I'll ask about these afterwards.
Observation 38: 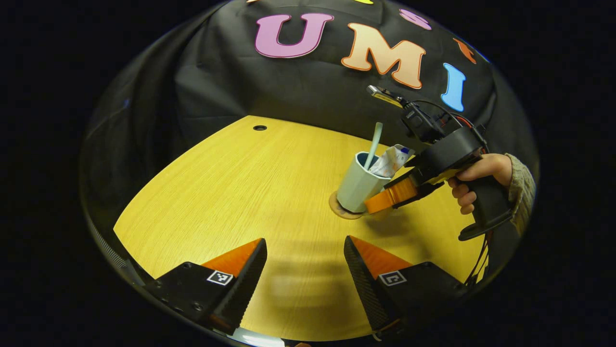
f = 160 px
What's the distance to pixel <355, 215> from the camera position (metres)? 0.28
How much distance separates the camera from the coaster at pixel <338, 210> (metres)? 0.28
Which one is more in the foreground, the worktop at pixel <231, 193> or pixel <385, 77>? worktop at pixel <231, 193>
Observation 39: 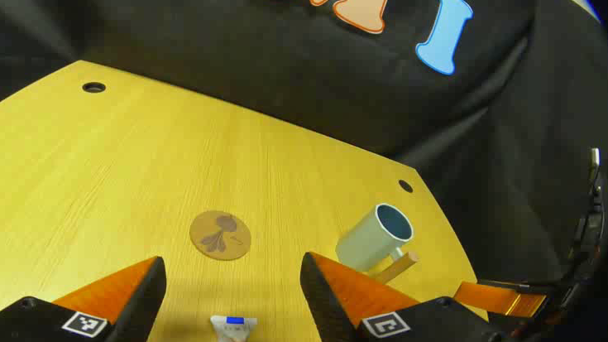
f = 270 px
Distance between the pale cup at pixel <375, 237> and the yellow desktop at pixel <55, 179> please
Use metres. 0.42
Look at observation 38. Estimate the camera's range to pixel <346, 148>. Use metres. 0.52
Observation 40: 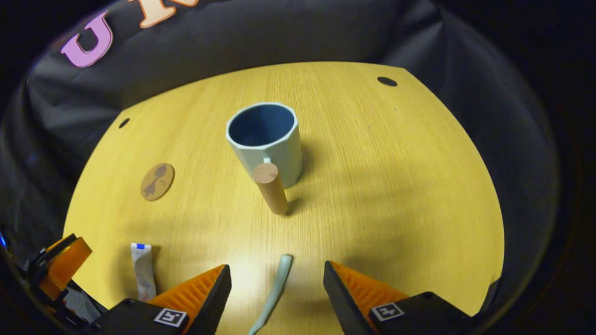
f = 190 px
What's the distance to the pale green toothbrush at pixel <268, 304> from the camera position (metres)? 0.15
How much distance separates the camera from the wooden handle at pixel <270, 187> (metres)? 0.16
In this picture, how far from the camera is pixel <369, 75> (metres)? 0.43
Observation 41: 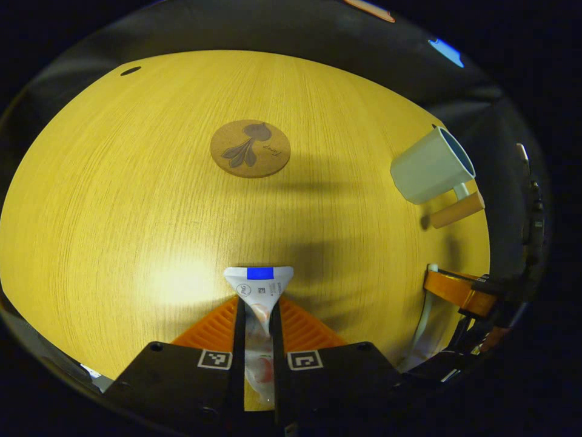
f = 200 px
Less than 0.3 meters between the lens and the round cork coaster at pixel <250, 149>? yes
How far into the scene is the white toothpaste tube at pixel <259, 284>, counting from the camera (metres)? 0.12
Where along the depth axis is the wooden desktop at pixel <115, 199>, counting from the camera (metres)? 0.13
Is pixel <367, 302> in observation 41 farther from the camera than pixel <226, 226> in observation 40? no
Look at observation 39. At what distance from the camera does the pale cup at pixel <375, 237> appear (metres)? 0.33
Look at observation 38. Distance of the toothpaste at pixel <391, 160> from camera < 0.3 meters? yes
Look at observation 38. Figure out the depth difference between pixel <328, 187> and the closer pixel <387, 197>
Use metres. 0.14
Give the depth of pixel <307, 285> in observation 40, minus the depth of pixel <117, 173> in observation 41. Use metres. 0.04
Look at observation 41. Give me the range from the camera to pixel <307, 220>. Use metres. 0.17
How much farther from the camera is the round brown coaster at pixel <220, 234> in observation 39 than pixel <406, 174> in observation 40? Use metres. 0.06
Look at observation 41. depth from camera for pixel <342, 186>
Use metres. 0.20
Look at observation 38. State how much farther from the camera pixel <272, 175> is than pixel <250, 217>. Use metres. 0.09
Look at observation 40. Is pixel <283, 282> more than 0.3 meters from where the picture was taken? no
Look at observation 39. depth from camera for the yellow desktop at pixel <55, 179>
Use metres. 0.22
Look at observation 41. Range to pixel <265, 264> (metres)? 0.15
